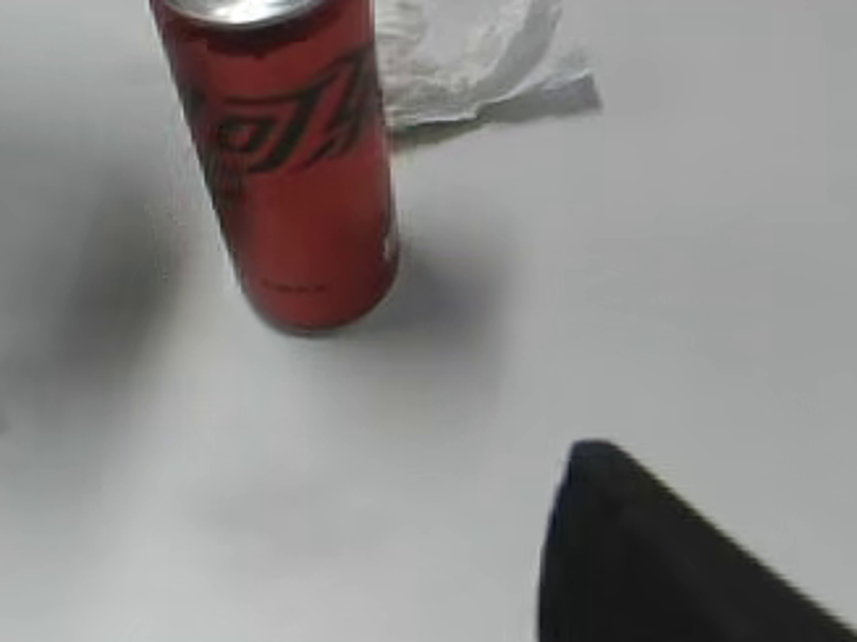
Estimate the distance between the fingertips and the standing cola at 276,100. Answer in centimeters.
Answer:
Estimated at 21.2 centimeters.
